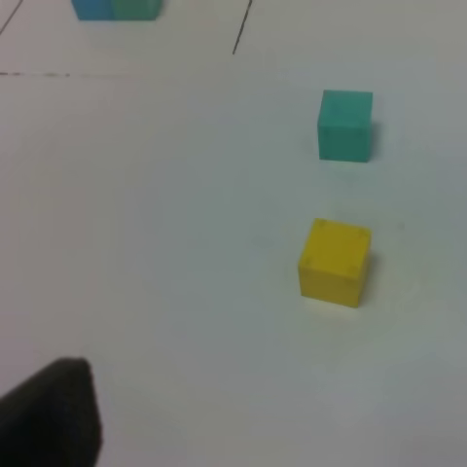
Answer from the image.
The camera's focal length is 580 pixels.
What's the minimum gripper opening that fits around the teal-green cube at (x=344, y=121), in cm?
4 cm.
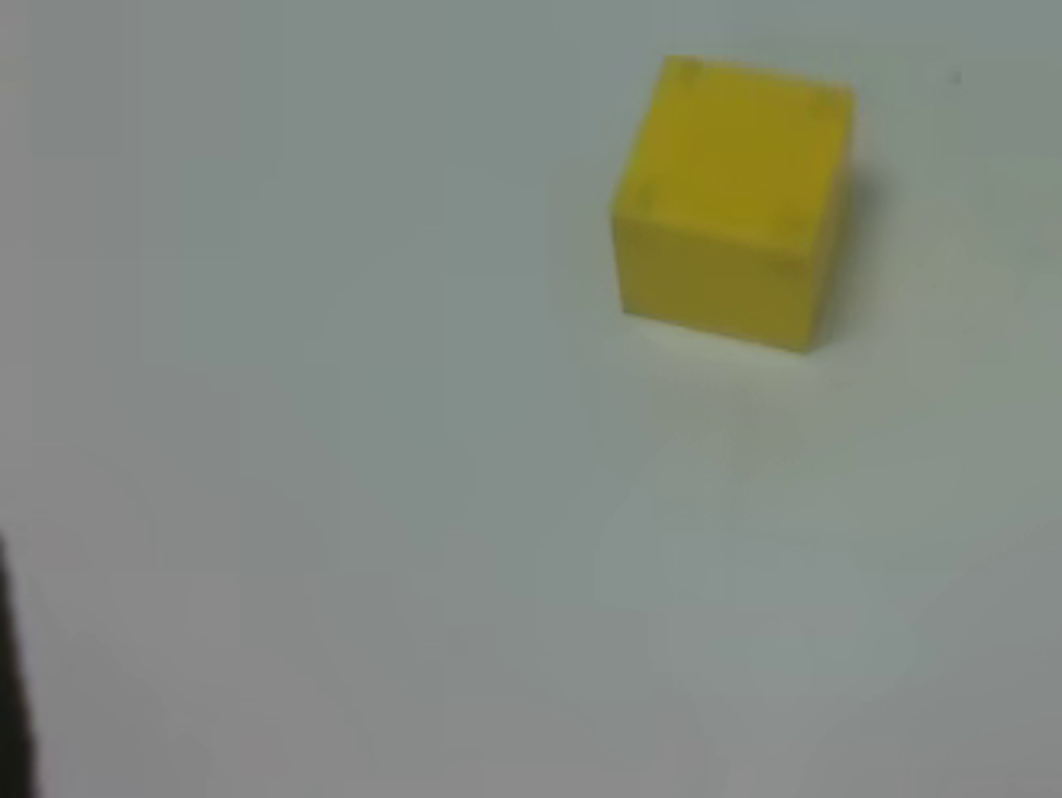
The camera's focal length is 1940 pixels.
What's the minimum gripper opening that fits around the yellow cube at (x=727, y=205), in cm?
4 cm.
